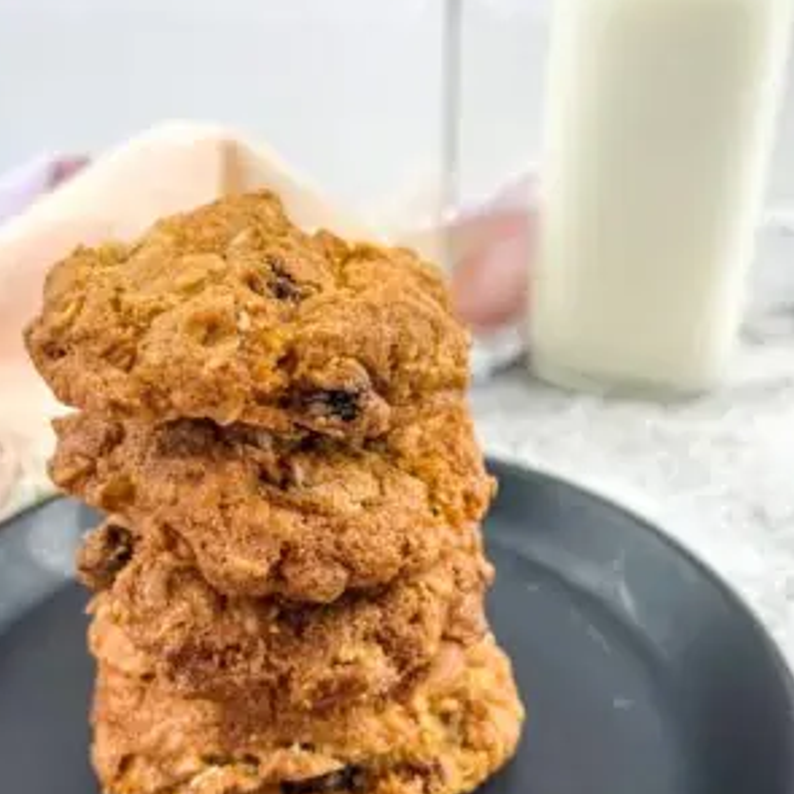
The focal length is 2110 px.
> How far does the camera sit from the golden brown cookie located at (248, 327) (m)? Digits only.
0.335
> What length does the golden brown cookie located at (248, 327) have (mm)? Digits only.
69
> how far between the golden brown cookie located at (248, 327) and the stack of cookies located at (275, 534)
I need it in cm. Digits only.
3.3
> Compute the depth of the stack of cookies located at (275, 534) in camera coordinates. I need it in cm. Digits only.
33.4
